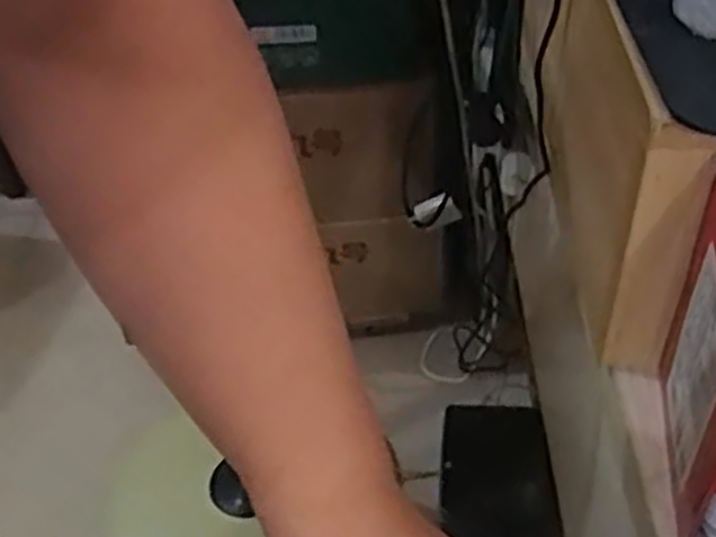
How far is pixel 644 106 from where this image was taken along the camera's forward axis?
1.371ft

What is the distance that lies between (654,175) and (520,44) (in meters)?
0.432

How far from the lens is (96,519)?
1.393m

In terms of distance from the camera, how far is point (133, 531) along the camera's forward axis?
1357 mm

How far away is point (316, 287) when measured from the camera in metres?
0.350

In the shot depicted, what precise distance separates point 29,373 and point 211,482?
54.1cm

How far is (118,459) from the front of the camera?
1.489 metres

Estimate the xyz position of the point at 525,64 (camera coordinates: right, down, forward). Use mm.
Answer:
(157, -190, 815)

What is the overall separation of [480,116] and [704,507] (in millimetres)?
642

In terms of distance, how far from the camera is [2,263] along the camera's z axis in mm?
1828

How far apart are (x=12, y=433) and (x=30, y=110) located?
1.321 m

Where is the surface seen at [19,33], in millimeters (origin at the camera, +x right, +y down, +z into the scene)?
(-110, -78, 324)

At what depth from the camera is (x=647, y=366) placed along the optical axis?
1.691ft

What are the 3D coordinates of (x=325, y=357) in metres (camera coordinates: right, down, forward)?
(-0.010, 0.034, 0.344)

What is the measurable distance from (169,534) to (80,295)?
643 mm

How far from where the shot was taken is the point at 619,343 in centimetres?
51.5

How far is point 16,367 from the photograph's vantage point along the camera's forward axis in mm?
1740
